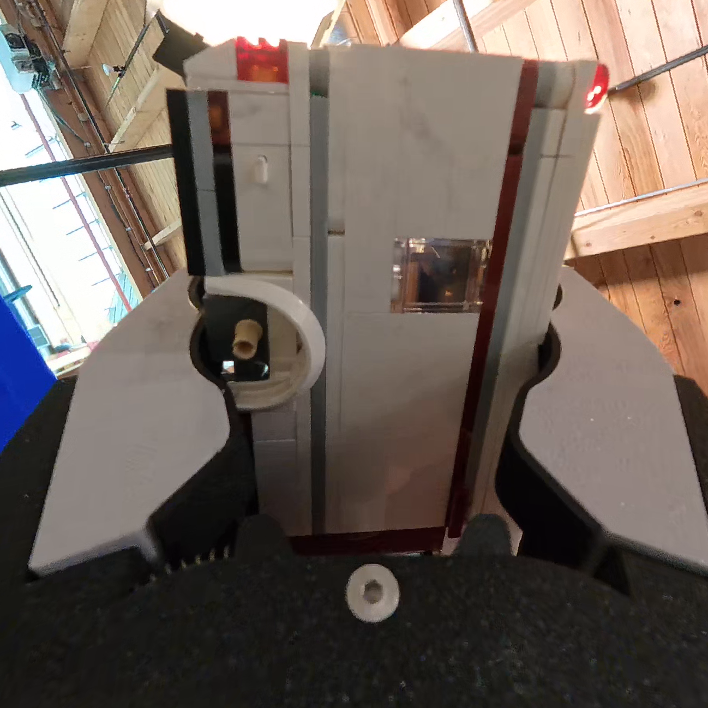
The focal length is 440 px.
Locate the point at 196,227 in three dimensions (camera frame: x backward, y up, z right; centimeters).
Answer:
(-8.1, 2.5, -2.9)

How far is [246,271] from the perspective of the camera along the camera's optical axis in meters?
0.09

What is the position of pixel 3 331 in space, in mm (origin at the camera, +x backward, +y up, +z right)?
(-364, 23, -278)

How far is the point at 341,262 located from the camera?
0.08 metres

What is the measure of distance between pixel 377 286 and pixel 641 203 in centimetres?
251.1

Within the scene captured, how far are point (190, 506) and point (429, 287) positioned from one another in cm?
5.6

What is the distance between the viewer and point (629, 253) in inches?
87.64

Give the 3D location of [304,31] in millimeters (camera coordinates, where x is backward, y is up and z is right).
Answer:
(-654, 532, -82)

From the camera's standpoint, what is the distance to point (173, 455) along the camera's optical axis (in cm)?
7.4

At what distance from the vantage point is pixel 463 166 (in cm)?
7.6

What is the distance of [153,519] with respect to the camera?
0.07 meters

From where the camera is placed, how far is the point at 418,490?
115 mm

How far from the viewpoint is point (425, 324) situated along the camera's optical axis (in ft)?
0.30

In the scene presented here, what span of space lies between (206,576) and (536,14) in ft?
9.03

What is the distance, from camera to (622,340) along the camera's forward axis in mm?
91
